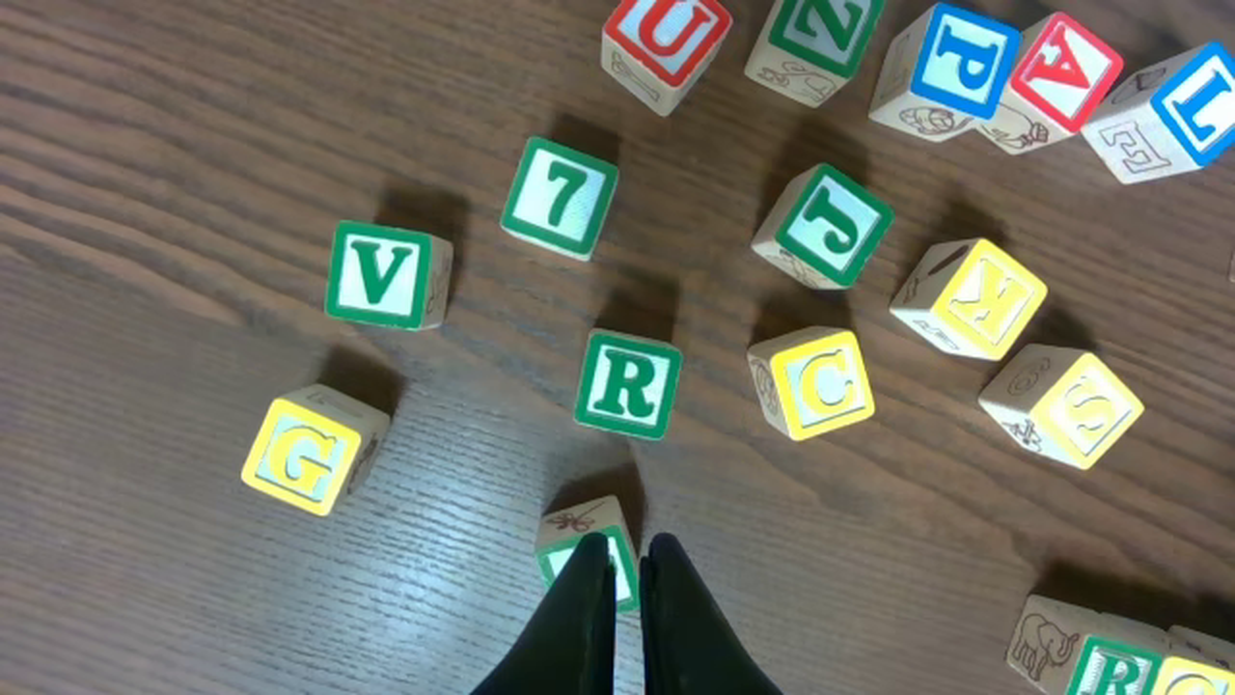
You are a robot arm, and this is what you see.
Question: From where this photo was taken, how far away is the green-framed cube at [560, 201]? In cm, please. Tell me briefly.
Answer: Roughly 19.3 centimetres.

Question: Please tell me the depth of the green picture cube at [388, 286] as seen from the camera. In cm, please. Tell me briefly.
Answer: Maybe 19.2 centimetres.

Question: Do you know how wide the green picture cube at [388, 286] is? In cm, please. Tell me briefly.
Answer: Approximately 3.5 centimetres.

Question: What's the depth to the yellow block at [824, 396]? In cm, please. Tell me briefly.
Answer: Maybe 20.2 centimetres.

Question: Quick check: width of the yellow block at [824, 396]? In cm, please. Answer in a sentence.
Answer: I'd put it at 3.0 centimetres.

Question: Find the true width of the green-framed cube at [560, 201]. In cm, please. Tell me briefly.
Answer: Maybe 3.0 centimetres.

